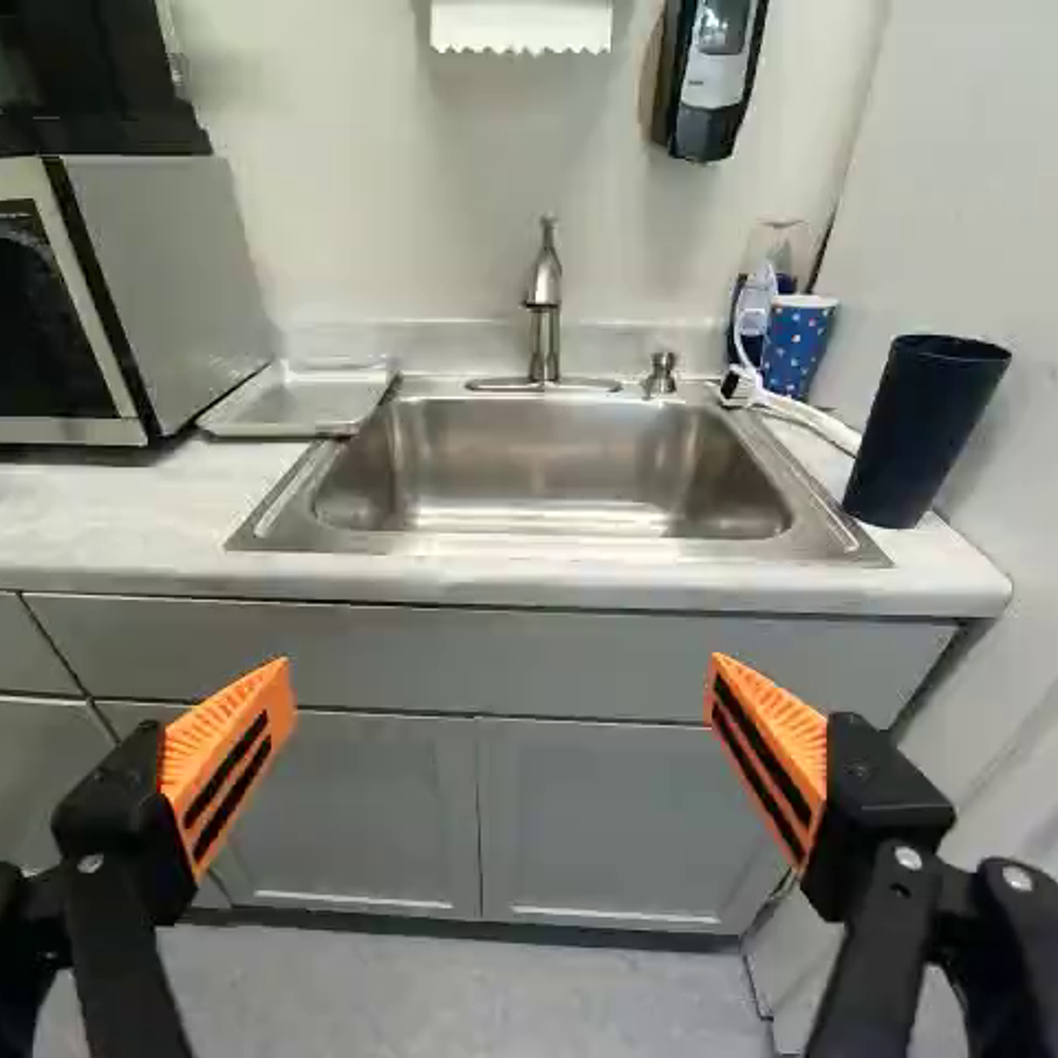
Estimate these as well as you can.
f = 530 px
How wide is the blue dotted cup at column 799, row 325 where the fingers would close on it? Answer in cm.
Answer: approx. 8.5 cm
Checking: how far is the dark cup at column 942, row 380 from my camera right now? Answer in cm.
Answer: approx. 43.7 cm
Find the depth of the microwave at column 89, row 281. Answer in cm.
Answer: approx. 54.4 cm
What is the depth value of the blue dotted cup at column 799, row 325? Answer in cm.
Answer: approx. 74.0 cm
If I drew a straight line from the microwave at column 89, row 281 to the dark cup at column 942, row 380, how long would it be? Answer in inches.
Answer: approx. 32.4 in
